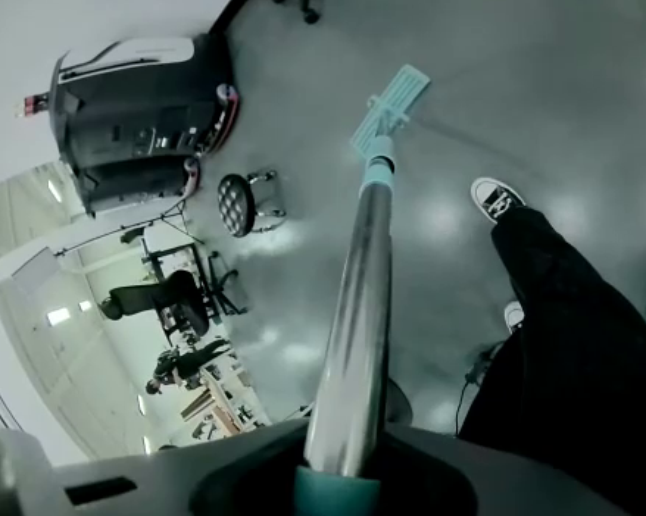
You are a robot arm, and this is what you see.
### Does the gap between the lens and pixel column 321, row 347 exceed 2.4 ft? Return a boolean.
True

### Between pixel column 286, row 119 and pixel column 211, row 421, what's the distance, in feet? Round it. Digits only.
21

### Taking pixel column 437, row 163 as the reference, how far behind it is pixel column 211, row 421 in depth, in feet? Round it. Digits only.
12

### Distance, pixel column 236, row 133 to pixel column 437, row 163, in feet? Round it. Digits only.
4

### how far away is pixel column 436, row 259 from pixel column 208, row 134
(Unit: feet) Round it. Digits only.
5

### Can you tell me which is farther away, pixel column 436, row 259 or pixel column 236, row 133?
pixel column 236, row 133

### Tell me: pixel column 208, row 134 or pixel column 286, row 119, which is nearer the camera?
pixel column 286, row 119

